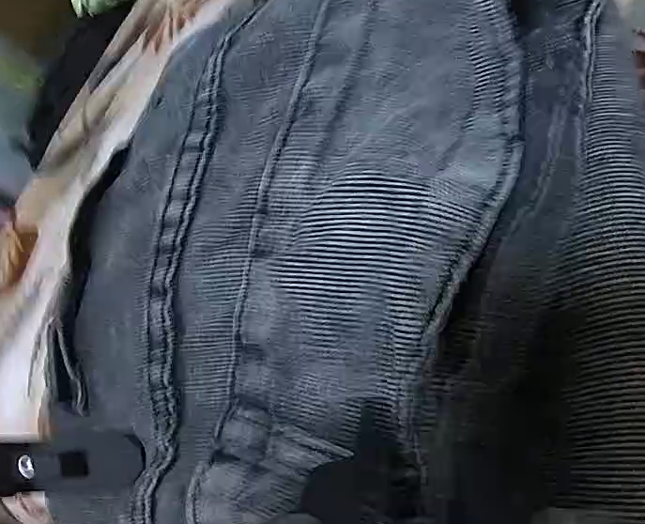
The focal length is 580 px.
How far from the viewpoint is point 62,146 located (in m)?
0.630

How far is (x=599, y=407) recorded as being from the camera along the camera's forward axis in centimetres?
10.2

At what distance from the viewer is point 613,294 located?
0.105m

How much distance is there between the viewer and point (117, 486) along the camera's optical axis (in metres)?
0.171

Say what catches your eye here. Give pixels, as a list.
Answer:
- pants (367, 260)

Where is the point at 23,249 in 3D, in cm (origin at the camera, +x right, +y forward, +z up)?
(-36.5, 63.4, 1.5)

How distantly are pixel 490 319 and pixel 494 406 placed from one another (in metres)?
0.018

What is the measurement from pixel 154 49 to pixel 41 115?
32.5 centimetres

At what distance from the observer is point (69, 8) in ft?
3.567

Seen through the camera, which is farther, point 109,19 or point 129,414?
point 109,19

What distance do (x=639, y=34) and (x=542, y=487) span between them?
137 mm

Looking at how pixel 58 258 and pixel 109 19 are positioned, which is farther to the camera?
pixel 109 19

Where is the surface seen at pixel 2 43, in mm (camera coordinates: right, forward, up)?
(-669, 988, 433)

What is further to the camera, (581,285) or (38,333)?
(38,333)

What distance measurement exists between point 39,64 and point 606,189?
1.206 m

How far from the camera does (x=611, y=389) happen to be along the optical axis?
101 millimetres

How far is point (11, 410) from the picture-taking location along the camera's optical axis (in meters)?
0.494

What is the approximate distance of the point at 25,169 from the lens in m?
1.014
